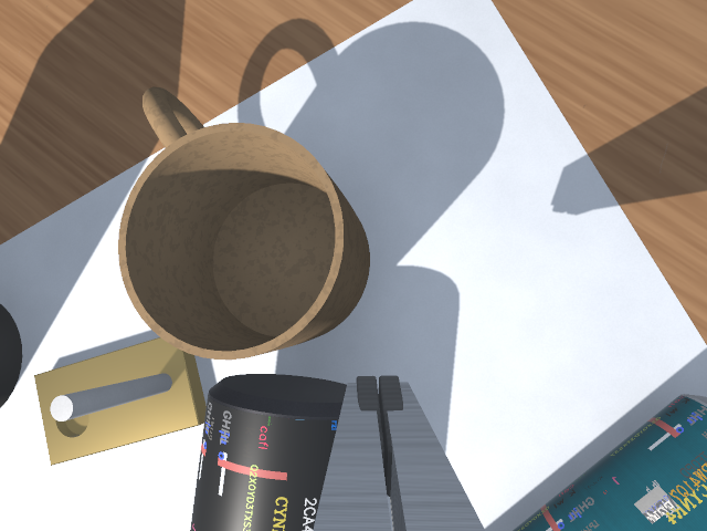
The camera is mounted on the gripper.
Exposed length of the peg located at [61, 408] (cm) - 6.5 cm
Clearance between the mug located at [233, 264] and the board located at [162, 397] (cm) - 2.2 cm
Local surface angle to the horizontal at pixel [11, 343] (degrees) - 90 deg
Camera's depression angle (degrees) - 79 deg
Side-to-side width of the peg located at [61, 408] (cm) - 0.9 cm
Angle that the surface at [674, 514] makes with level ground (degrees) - 24 deg
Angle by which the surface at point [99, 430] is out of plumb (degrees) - 90 deg
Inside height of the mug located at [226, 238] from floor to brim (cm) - 6.6 cm
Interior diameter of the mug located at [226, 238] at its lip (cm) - 7.5 cm
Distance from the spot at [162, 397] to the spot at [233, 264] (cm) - 7.0 cm
